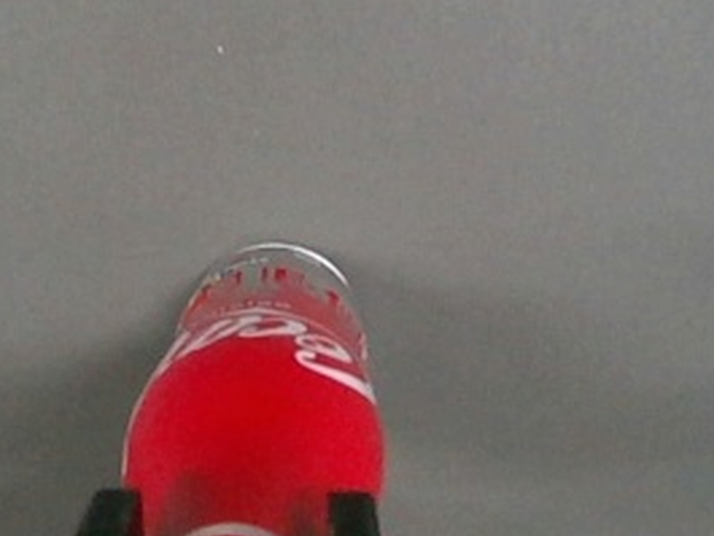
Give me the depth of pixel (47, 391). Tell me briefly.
Roughly 30.9 cm from the viewpoint.
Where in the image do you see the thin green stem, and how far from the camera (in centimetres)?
No thin green stem in view, so I can't say.
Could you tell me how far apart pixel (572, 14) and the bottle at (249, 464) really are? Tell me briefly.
Looks like 19.6 cm.
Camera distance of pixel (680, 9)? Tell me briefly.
30.8 cm from the camera.
